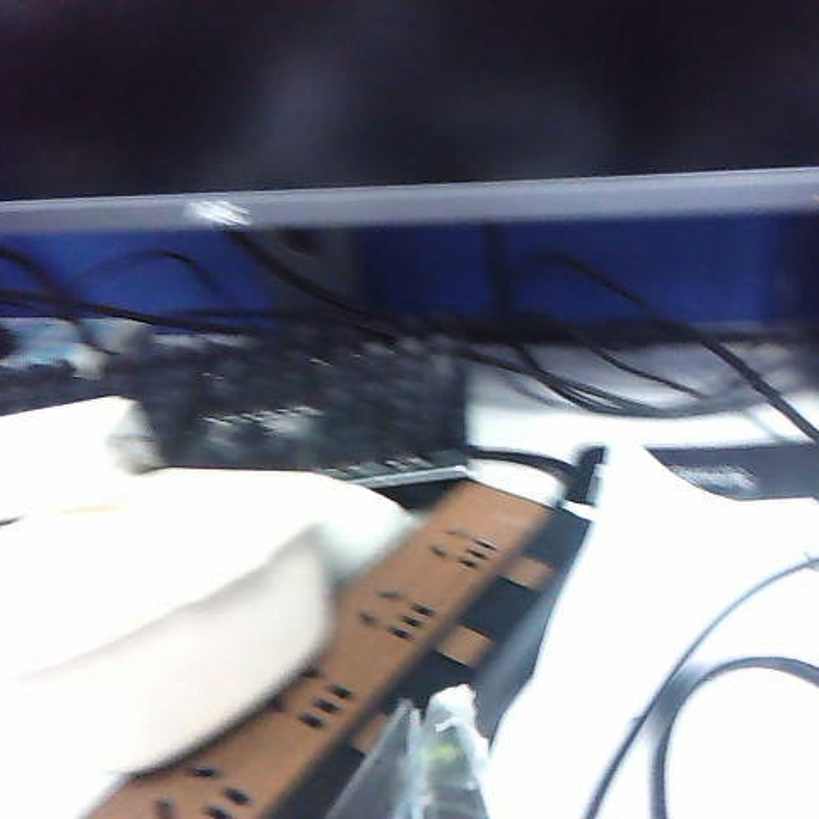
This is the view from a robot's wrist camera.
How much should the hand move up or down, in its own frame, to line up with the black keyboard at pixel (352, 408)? The up/down offset of the black keyboard at pixel (352, 408) from the tool axis, in the end effector's frame, is 12.9 cm down.
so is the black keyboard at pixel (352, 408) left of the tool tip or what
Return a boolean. True
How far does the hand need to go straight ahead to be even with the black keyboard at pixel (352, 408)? Depth-wise, along the approach, the black keyboard at pixel (352, 408) lies in front of the fingers by 27.8 cm.
